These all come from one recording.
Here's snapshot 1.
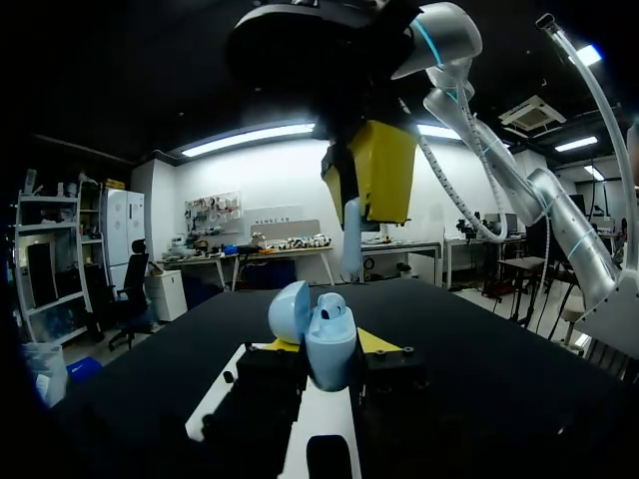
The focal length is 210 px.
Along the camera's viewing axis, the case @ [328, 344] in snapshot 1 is 3.0 inches out.
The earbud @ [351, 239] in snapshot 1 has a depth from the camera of 3.5 inches.
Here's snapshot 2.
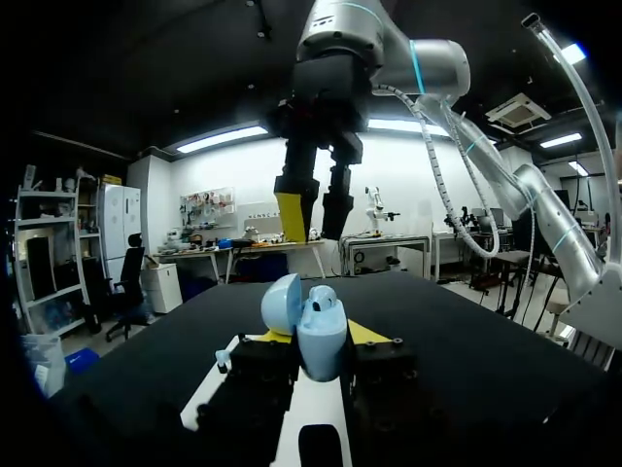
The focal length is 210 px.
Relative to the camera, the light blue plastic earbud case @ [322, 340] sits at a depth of 3.1 inches.
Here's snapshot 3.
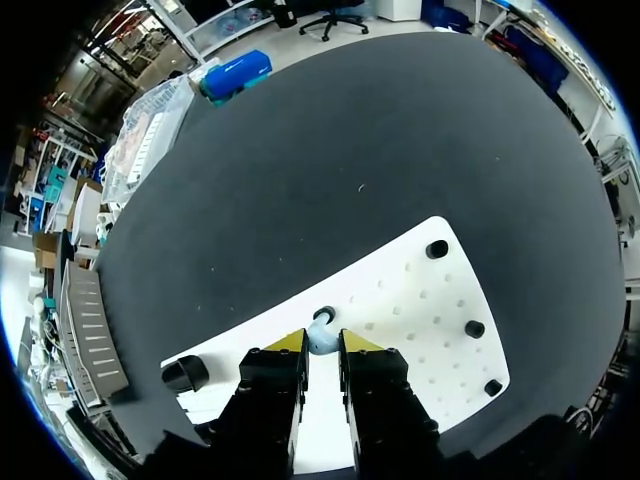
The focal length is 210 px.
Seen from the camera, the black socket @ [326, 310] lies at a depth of 4.8 inches.
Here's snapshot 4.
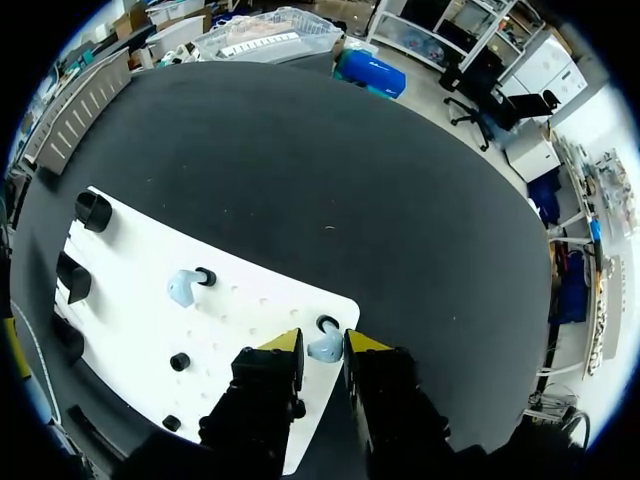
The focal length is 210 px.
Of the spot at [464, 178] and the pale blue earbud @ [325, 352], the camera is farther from the spot at [464, 178].
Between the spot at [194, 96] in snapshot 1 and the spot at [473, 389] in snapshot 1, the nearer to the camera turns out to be the spot at [473, 389] in snapshot 1.
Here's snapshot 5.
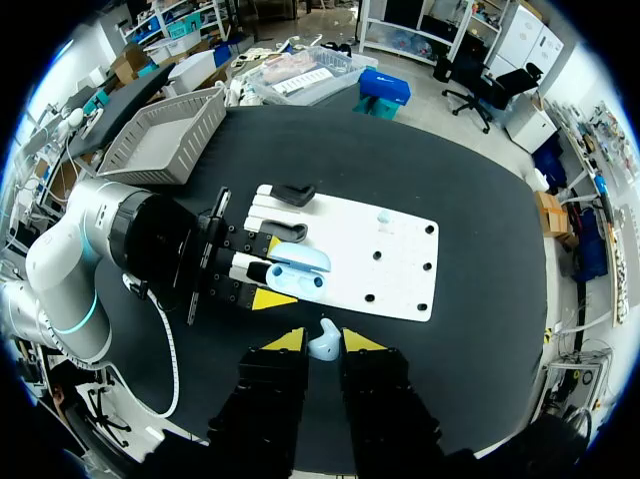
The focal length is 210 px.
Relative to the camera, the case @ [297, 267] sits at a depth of 6.5 inches.
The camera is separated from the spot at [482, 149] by 54.6 inches.
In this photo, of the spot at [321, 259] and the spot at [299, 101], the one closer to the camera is the spot at [321, 259].
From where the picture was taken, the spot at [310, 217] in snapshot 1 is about 119.6 inches away.
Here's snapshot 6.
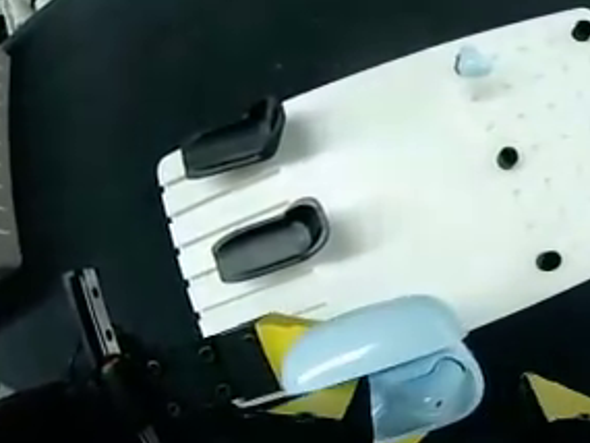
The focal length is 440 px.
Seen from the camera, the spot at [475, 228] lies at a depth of 8.5 inches.
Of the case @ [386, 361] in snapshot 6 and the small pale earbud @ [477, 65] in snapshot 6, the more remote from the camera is the small pale earbud.
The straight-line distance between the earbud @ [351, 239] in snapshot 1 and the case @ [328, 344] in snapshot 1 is 1.8 inches.
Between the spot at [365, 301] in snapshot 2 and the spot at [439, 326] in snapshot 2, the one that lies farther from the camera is the spot at [365, 301] in snapshot 2.
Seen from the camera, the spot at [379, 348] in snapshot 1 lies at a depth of 3.2 inches.
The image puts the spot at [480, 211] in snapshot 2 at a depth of 116.9 inches.
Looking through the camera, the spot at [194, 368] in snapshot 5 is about 9.8 inches away.
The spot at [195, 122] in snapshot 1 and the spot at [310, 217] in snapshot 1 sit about 101.8 inches from each other.
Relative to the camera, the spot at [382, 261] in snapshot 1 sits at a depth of 120.6 inches.
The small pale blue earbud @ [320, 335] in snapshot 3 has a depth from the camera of 3.7 inches.
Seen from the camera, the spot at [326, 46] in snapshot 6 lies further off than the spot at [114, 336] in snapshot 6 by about 4.6 inches.
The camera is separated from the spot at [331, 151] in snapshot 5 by 14.0 inches.
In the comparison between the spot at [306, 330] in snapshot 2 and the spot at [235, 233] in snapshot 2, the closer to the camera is the spot at [306, 330] in snapshot 2.
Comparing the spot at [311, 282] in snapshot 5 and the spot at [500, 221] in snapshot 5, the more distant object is the spot at [500, 221] in snapshot 5.
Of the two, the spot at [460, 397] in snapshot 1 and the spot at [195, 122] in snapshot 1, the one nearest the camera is the spot at [460, 397] in snapshot 1.
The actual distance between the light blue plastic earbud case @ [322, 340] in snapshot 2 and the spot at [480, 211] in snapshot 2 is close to 162.7 inches.
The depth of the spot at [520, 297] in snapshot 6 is 8.1 inches.
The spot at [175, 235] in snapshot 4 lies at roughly 4.7 inches from the camera.
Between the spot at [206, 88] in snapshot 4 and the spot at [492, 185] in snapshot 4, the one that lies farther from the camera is the spot at [492, 185] in snapshot 4.
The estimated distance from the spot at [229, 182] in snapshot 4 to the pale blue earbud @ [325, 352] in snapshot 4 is 5.4 inches.
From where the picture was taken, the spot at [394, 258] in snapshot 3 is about 5.0 inches away.
